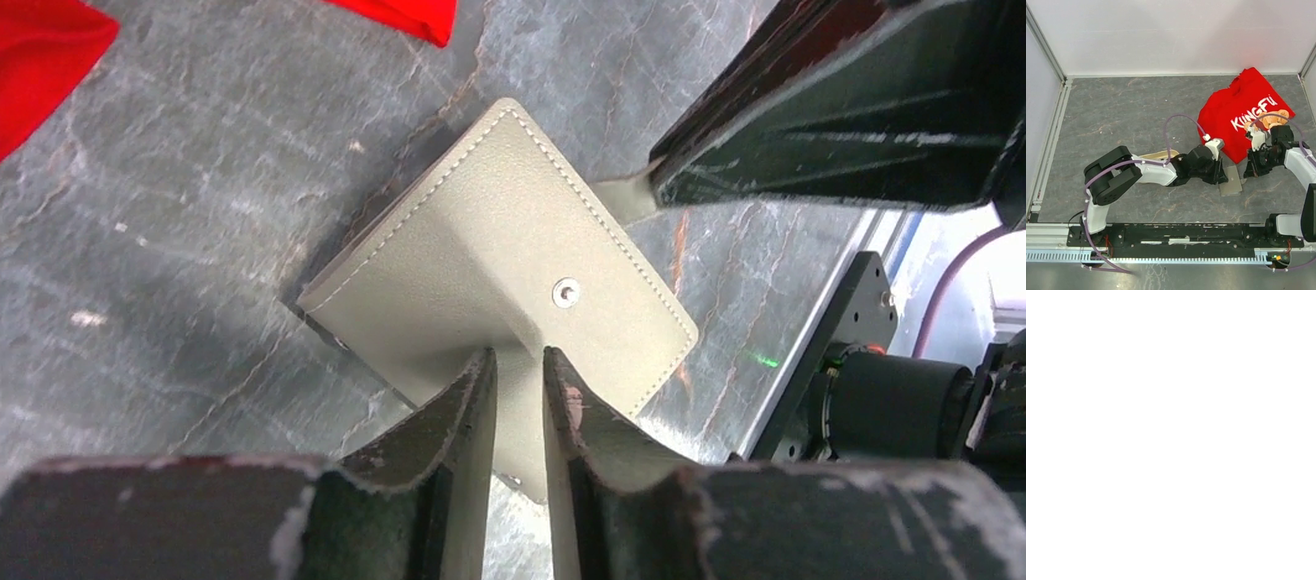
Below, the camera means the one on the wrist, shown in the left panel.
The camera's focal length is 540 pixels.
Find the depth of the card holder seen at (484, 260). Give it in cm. The card holder seen at (484, 260) sits about 14.0 centimetres away.
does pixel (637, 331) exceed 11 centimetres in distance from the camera yep
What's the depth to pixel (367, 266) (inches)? I'd estimate 5.1 inches.
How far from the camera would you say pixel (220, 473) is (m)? It's 0.034 metres away.
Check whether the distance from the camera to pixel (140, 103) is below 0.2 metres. yep
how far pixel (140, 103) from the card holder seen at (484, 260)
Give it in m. They're about 0.084 metres apart.
